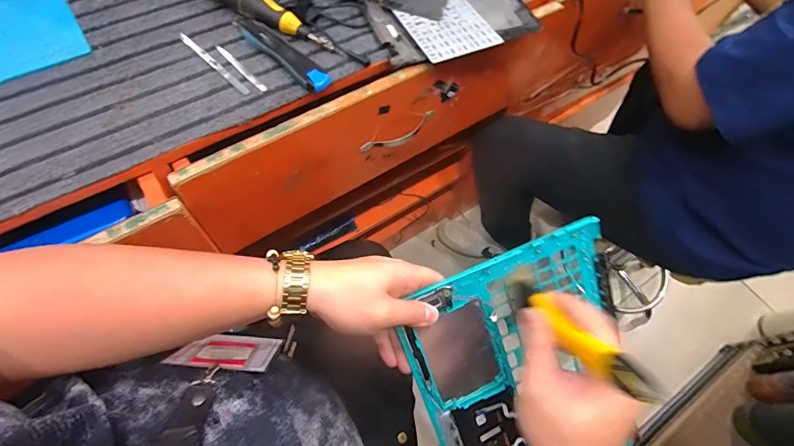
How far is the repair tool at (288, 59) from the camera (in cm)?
50.7
